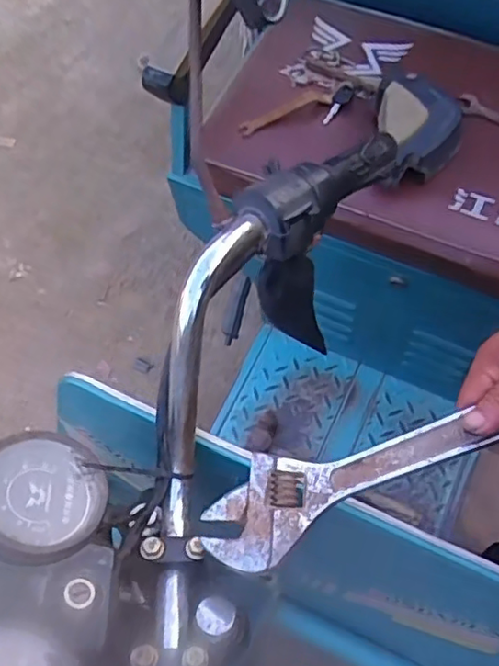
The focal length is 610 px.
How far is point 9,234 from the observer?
5.020 ft

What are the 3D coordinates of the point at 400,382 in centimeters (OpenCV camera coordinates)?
(26.0, 8.8, 103.2)

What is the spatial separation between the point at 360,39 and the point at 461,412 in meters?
0.607

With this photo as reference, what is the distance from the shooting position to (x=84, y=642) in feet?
1.166

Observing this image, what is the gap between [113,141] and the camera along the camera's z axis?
64.00 inches

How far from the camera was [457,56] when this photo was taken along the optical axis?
796 mm

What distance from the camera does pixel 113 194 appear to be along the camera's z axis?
5.182 ft

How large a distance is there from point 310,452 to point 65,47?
1385 mm

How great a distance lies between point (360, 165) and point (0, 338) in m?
1.120

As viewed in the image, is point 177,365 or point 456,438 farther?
point 177,365

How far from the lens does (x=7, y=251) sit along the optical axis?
4.943ft

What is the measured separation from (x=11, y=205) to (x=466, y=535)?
1.316 metres

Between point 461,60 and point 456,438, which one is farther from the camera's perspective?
point 461,60

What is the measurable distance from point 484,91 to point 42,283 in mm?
1058

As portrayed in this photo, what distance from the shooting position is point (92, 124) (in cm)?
165.8

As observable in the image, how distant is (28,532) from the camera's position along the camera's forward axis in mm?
395

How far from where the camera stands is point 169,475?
46.3 cm

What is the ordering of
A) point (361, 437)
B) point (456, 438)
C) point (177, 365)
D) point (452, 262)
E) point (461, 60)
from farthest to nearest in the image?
point (361, 437)
point (461, 60)
point (452, 262)
point (177, 365)
point (456, 438)

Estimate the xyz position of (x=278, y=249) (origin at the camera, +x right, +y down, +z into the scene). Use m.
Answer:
(0.022, -0.060, 0.447)

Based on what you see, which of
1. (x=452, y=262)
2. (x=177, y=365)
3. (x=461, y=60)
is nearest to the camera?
(x=177, y=365)

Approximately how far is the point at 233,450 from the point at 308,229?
0.592 ft

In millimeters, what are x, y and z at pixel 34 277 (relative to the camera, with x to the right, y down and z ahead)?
(-508, -125, 1456)

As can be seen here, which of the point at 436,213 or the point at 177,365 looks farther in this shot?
the point at 436,213
